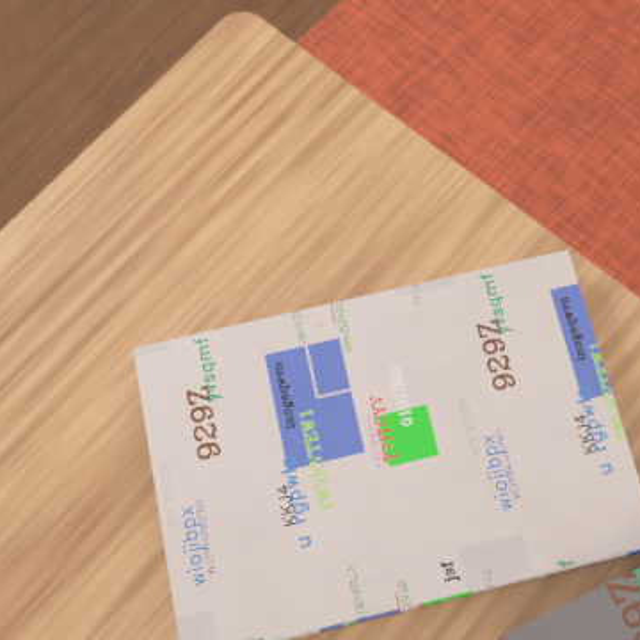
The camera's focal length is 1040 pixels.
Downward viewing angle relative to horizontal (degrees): 70°
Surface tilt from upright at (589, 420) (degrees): 90°
